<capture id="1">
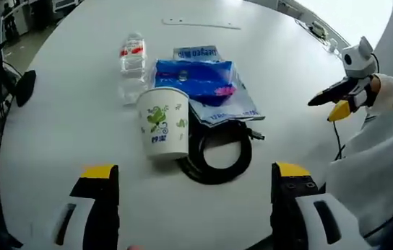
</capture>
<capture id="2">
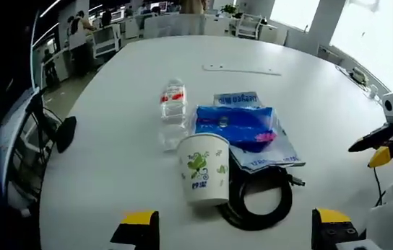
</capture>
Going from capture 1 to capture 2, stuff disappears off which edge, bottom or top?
Bottom.

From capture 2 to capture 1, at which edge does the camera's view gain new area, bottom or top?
Bottom.

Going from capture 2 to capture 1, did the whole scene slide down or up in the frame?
Up.

